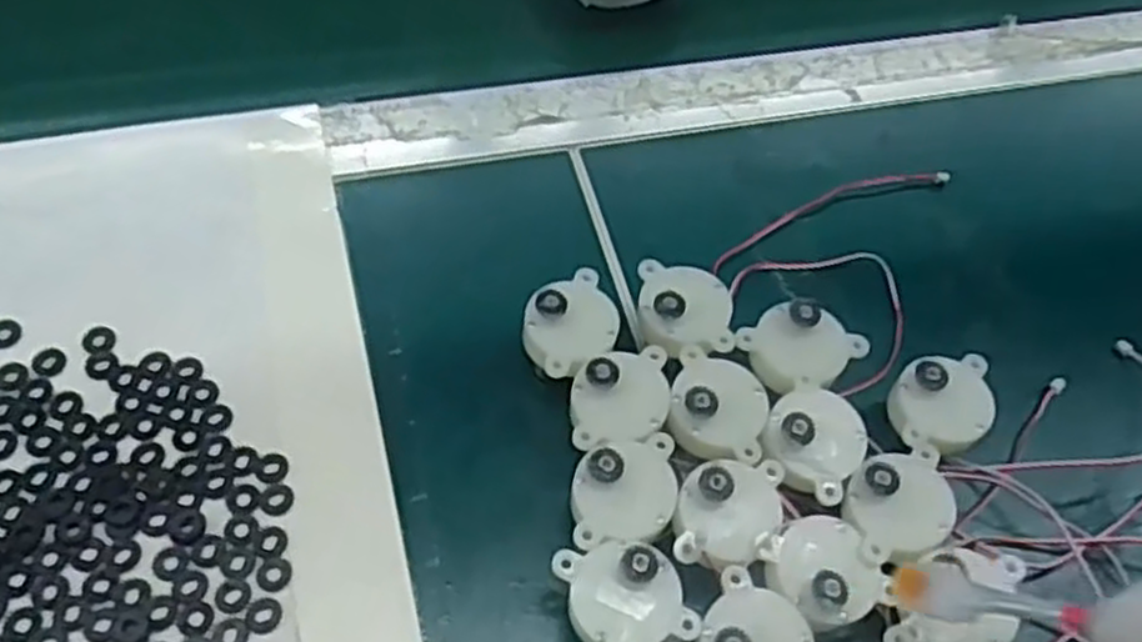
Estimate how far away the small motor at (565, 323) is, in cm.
32.6
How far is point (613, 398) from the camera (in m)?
0.297
